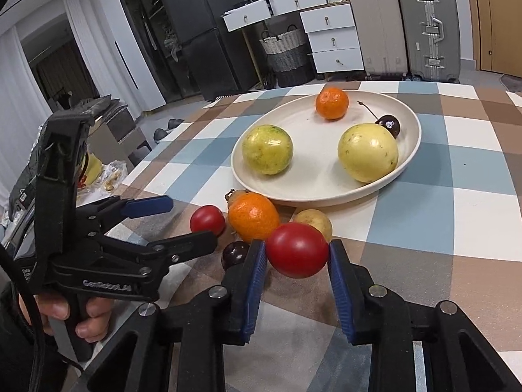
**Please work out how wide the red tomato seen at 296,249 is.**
1.1 in

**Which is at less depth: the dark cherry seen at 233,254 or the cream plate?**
The dark cherry

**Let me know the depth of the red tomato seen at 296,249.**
4.4 in

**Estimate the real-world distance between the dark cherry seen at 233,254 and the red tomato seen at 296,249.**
2.6 in

